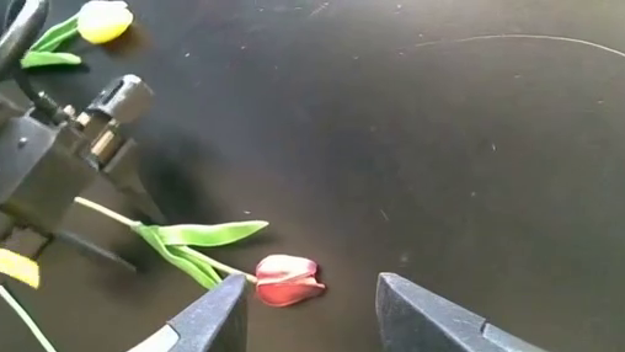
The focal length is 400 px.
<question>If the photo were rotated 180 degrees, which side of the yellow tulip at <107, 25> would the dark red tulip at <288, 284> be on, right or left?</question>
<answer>Left.</answer>
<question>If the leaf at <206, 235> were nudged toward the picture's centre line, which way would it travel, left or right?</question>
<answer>Right.</answer>
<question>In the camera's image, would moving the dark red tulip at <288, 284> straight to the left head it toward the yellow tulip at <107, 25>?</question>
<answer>Yes.</answer>
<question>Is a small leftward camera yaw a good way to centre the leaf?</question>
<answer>Yes.</answer>
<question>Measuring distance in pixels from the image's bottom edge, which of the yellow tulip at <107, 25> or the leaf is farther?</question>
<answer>The yellow tulip.</answer>
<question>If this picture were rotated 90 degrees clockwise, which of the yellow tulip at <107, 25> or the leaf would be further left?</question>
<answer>The leaf.</answer>
